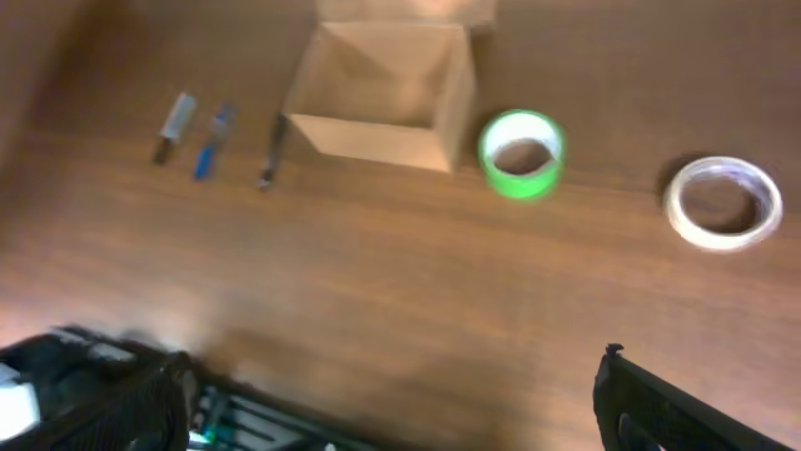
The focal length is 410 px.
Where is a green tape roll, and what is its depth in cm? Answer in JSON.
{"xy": [523, 125], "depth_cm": 48.3}
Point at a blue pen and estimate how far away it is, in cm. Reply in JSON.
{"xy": [220, 119], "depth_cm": 67.5}
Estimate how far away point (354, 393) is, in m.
0.466
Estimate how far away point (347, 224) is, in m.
0.542
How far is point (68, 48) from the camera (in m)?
0.873
